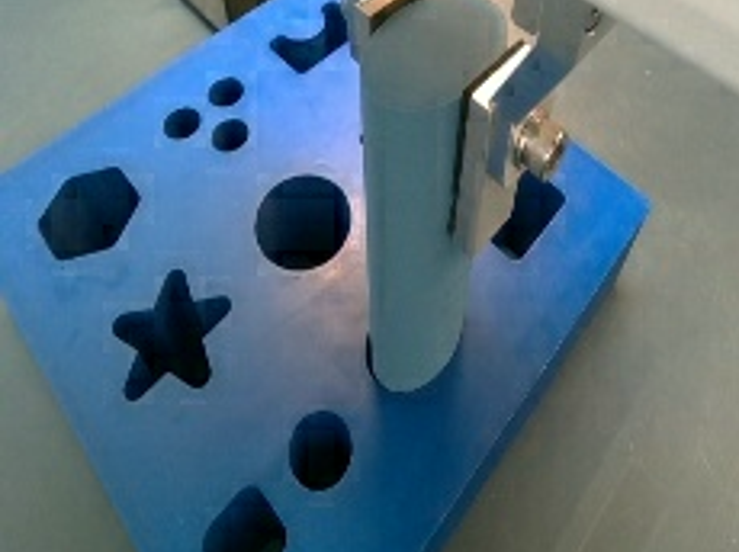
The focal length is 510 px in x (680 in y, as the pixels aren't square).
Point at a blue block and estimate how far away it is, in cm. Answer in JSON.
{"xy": [184, 267], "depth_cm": 21.2}
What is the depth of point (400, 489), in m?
0.173
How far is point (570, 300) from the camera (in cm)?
21.1
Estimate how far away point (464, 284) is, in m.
0.167
